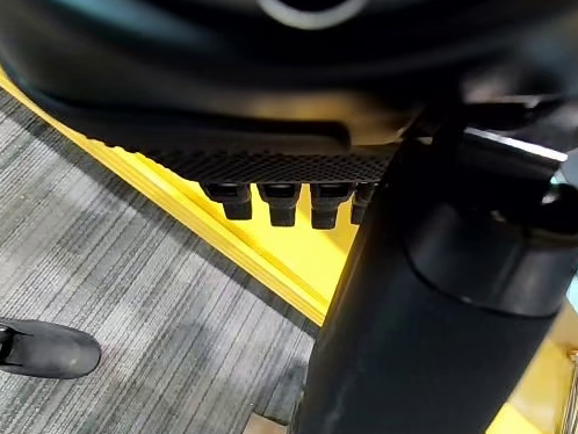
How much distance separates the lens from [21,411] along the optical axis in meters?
0.447

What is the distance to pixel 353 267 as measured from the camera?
0.207 feet

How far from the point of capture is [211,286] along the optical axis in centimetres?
60.4

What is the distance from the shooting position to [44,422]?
455mm

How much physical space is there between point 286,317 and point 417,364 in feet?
2.103

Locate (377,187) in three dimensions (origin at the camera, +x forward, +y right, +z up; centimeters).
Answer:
(6.3, 1.6, 0.5)

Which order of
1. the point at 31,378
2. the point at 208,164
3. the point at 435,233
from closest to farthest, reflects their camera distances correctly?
the point at 435,233, the point at 208,164, the point at 31,378

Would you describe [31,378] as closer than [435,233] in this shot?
No

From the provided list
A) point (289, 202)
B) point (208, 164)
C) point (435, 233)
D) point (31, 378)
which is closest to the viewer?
point (435, 233)

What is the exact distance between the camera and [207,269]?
1.980 ft

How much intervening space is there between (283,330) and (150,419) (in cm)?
26.3

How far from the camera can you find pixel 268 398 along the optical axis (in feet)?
2.026

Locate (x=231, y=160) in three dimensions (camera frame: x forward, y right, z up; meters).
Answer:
(0.080, -0.012, 0.012)

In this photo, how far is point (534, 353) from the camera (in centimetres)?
5.4

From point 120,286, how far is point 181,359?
0.149 metres

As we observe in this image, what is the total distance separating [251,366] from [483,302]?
62.6 cm

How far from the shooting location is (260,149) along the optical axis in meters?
0.067

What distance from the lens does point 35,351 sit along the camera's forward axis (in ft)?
1.446

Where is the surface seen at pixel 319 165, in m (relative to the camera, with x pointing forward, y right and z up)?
(0.079, 0.007, 0.011)

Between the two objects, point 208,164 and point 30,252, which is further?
point 30,252

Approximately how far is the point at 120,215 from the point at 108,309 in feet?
0.462

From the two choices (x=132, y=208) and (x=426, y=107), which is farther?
(x=132, y=208)

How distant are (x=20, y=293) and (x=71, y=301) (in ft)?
0.190
